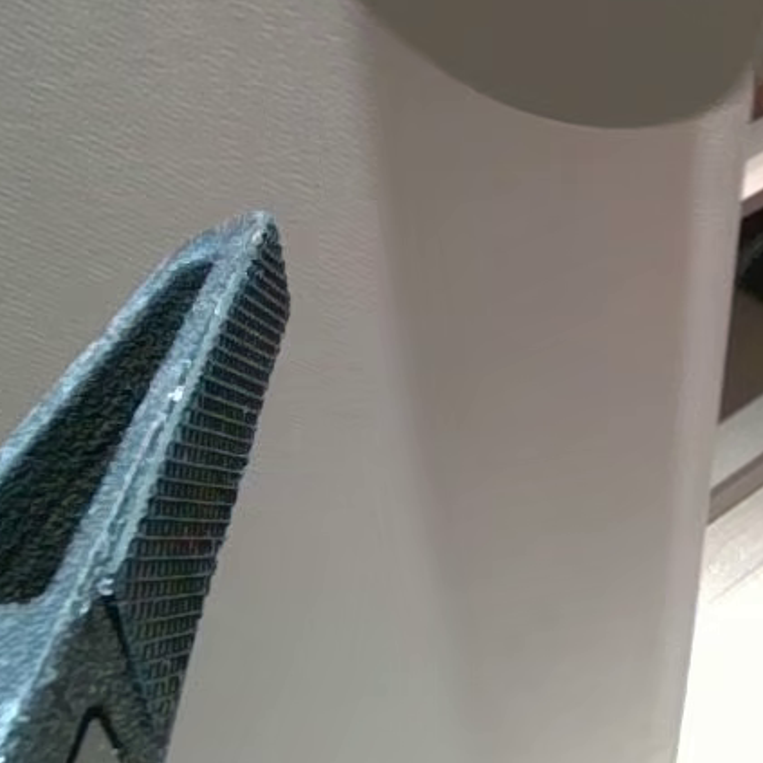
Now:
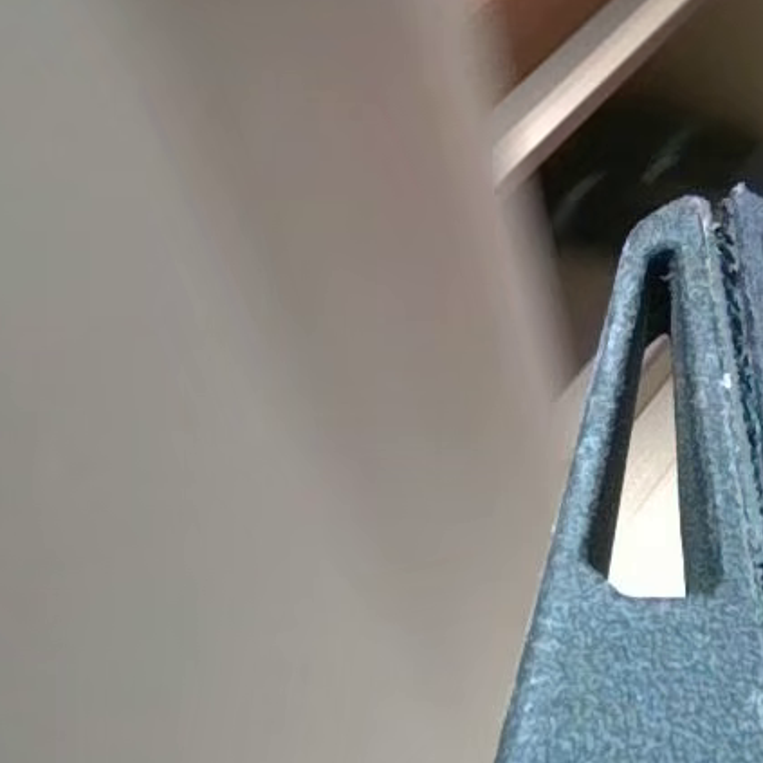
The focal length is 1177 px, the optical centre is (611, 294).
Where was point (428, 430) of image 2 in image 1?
[580, 491]
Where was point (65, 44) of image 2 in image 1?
[331, 7]
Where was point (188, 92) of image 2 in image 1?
[447, 89]
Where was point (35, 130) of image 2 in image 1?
[269, 95]
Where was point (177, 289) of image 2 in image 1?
[369, 295]
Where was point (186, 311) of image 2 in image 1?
[371, 320]
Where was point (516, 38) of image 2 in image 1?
out of view
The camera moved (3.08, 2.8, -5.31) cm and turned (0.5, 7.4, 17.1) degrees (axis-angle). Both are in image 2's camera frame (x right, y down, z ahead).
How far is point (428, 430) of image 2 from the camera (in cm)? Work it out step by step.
Same point in image 1: (580, 491)
Lens distortion: small
With the camera's turn undone = (580, 491) rotated by (-0.5, -7.4, -17.1) degrees = (490, 526)
Parallax in y = 526 - 430 = 96 px
Pixels from centre = 526 - 294 = 232 px
Depth = (focal length × move down - pixels from centre × move ahead) / parallax = (1177 × 2.8 - 232 × (-5.31)) / 96 = (3295.6 - (-1231.92)) / 96 = 4527.52 / 96 = 47.2 cm
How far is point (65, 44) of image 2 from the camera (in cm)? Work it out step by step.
Same point in image 1: (331, 7)
Lens distortion: small
With the camera's turn undone = (331, 7) rotated by (-0.5, -7.4, -17.1) degrees = (92, 127)
Parallax in y = 127 - 44 = 83 px
Pixels from centre = 127 - 294 = -167 px
Depth = (focal length × move down - pixels from centre × move ahead) / parallax = (1177 × 2.8 - (-167) × (-5.31)) / 83 = (3295.6 - 886.77) / 83 = 2408.83 / 83 = 29.0 cm
